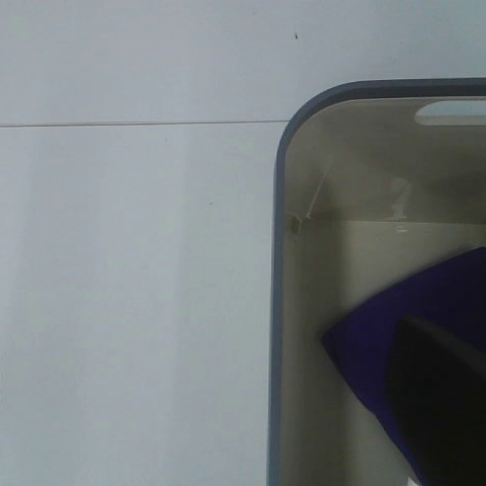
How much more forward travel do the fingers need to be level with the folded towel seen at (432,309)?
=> 27.4 centimetres
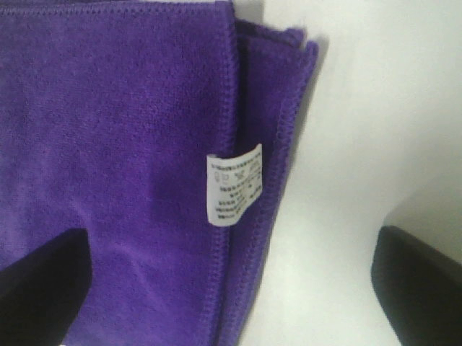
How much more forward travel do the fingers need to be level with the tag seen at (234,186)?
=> 1.4 centimetres
